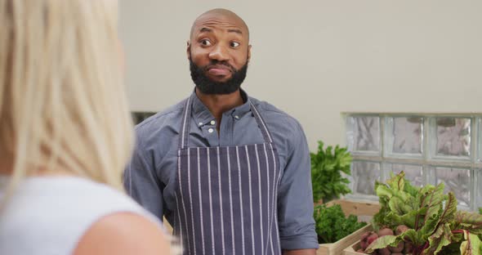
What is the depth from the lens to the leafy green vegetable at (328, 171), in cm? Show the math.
Edges: (321, 141), (322, 203)
Actual span across the line of sight: about 36.9 cm
Apparent span = sqrt((322 - 321)^2 + (203 - 141)^2) = 62 px
Focal length: about 460 px
Distance from the camera = focal length * actual span / apparent span = 460 * 36.9 / 62 = 273.8 cm
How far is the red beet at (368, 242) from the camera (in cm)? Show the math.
Edges: (361, 248), (376, 233)
Actual span across the line of sight: about 10.0 cm
Apparent span = sqrt((376 - 361)^2 + (248 - 233)^2) = 21 px
Distance from the camera = focal length * actual span / apparent span = 460 * 10.0 / 21 = 219.0 cm
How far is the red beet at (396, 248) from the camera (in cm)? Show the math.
Edges: (390, 251), (404, 244)
Actual span across the line of sight: about 6.5 cm
Apparent span = sqrt((404 - 390)^2 + (251 - 244)^2) = 16 px
Distance from the camera = focal length * actual span / apparent span = 460 * 6.5 / 16 = 186.9 cm
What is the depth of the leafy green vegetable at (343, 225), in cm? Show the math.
Edges: (315, 224), (366, 224)
Actual span across the line of sight: about 26.2 cm
Apparent span = 366 - 315 = 51 px
Distance from the camera = focal length * actual span / apparent span = 460 * 26.2 / 51 = 236.3 cm
